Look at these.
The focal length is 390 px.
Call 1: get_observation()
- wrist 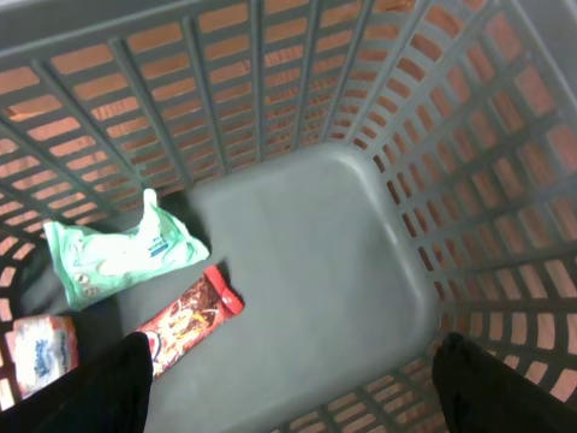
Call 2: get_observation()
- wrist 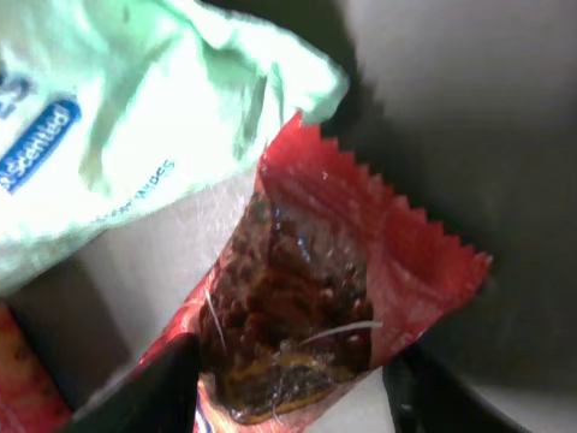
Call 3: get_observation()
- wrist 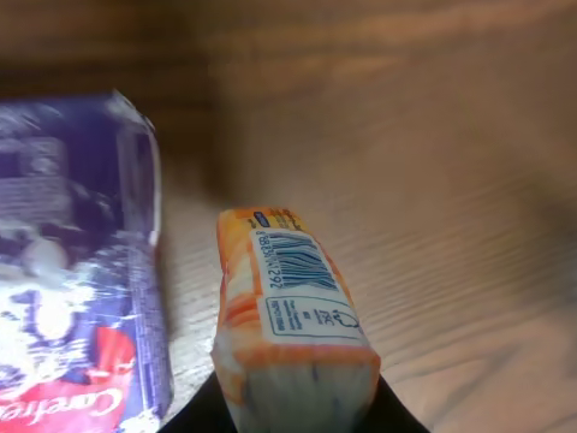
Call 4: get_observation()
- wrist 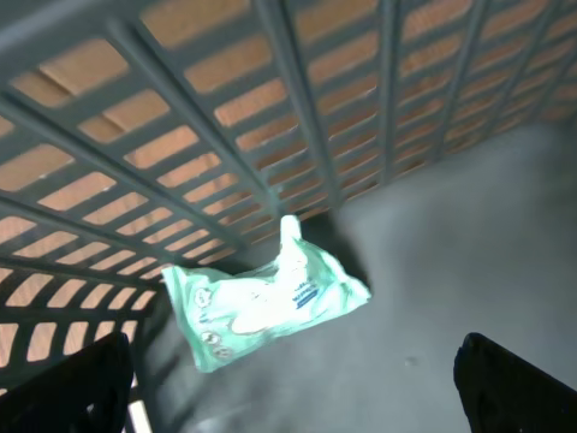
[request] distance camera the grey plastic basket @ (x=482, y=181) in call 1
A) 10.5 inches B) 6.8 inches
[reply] A)
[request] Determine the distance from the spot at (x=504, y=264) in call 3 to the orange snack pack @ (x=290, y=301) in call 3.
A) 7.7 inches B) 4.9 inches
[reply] A)
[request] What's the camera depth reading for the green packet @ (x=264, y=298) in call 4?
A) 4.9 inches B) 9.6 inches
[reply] B)
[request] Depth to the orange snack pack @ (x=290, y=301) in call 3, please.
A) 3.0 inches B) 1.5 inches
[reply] A)
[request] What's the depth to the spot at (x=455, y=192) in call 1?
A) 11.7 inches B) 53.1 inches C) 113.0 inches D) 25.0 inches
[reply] A)
